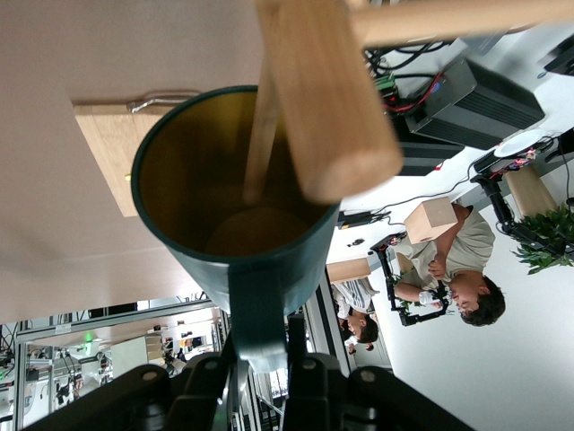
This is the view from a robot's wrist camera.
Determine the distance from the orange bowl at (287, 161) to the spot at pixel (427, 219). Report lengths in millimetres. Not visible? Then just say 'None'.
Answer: None
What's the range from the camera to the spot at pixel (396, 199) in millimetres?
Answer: 1070
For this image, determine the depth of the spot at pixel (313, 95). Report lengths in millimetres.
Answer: 80
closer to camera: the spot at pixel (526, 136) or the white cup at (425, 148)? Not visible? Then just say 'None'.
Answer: None
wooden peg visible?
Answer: yes
